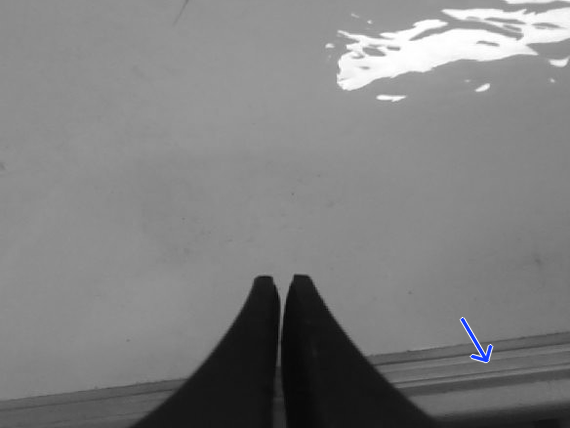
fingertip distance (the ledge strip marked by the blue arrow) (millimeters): 67
